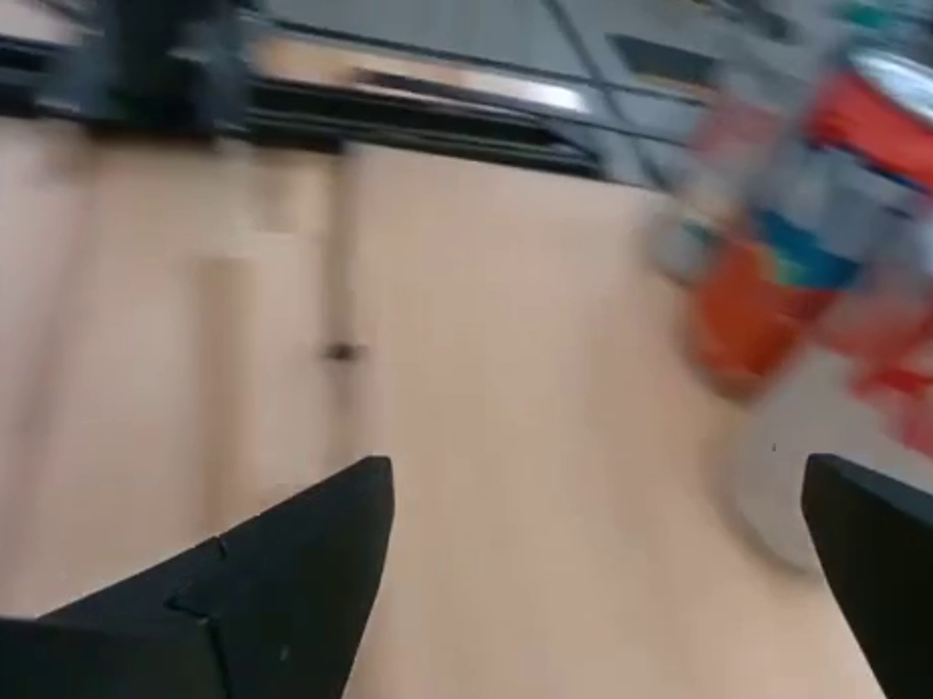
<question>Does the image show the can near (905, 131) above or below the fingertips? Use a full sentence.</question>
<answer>The can near (905, 131) appears above the fingertips in the image.</answer>
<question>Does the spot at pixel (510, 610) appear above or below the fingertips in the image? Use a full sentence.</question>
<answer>In the image, the spot at pixel (510, 610) is below the fingertips.</answer>
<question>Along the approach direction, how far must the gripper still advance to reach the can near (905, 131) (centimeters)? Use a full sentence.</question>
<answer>Only counting the approach direction, the can near (905, 131) is forward of the fingertip plane by 10.6cm.</answer>
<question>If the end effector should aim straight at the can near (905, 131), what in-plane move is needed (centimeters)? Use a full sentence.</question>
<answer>In its own frame, the gripper should go toward the can near (905, 131) by 9.4cm to the right and 5.3cm up.</answer>
